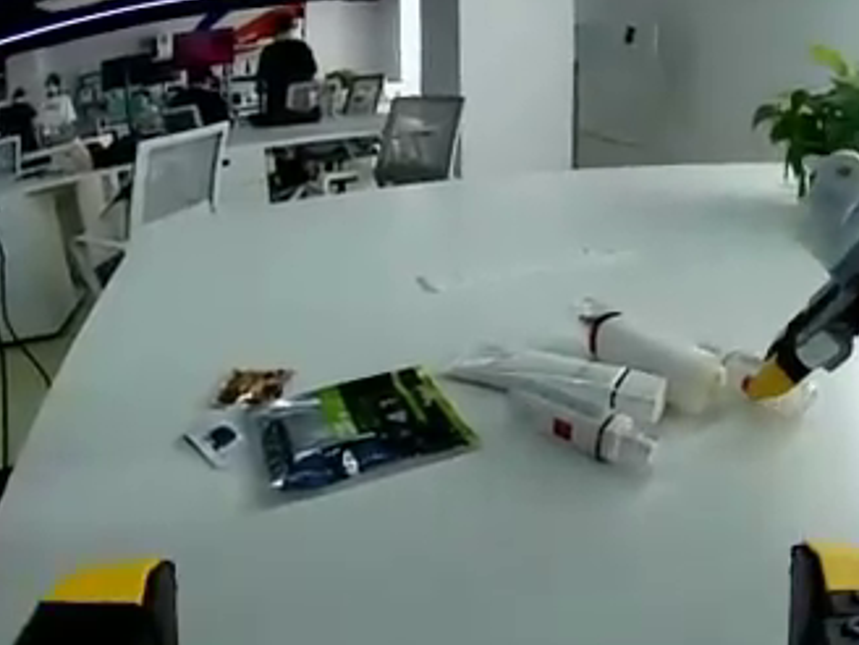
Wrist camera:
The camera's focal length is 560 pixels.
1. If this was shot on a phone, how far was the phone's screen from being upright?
26 degrees
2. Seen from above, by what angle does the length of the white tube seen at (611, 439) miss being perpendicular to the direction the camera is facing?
47 degrees
